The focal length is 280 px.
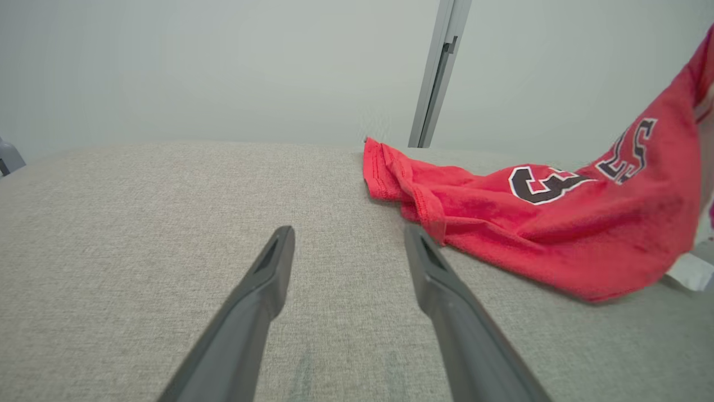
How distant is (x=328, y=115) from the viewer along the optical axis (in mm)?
663

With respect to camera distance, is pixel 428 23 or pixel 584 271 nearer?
pixel 584 271

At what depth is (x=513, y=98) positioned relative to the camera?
2.307 feet

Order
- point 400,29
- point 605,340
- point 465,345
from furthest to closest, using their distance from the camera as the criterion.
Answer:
point 400,29
point 605,340
point 465,345

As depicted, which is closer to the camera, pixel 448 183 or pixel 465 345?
pixel 465 345

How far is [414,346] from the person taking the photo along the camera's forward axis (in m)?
0.162

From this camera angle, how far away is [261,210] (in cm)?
25.0

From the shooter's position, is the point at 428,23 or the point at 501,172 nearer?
the point at 501,172

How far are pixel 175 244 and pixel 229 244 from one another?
0.041m

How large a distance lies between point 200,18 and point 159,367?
2.015ft

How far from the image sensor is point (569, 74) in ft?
2.232

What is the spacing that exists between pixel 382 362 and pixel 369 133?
0.609 m

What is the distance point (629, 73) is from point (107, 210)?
3.590 feet

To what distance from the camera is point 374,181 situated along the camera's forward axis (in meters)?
0.288

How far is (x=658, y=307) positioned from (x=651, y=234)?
65 millimetres

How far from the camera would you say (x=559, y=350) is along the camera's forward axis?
0.550 ft

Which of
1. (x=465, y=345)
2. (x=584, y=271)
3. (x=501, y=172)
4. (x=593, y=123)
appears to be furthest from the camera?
(x=593, y=123)

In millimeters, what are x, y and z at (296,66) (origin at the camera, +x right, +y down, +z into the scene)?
(-130, -287, 595)

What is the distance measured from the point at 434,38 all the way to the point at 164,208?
0.615 metres

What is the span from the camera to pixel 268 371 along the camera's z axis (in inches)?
5.62

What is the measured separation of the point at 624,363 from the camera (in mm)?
164

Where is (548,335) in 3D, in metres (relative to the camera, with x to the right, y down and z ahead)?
(0.128, 0.090, 0.175)

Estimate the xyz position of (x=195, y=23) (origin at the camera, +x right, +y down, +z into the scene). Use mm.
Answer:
(-310, -342, 527)
